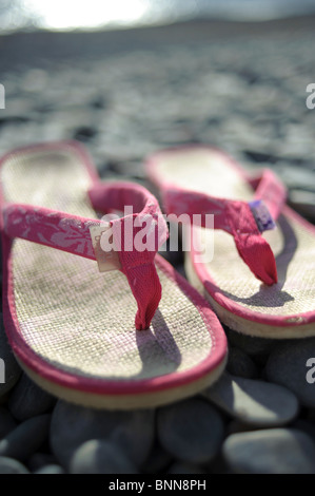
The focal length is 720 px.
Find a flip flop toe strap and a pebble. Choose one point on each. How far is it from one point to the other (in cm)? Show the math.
Flip flop toe strap: at (238, 220), depth ≈ 38.9 cm
Pebble: at (101, 427), depth ≈ 31.4 cm
Gap in the image plane ≈ 11.5 cm
Depth gap = 38.9 - 31.4 = 7.5 cm
Straight-line distance = √(gap in the image plane² + depth gap²) = √(11.5² + 7.5²) = 13.7 cm
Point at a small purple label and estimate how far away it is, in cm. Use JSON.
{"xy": [261, 215], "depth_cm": 39.2}
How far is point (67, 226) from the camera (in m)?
0.359
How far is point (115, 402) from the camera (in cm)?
30.8
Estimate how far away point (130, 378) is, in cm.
31.2
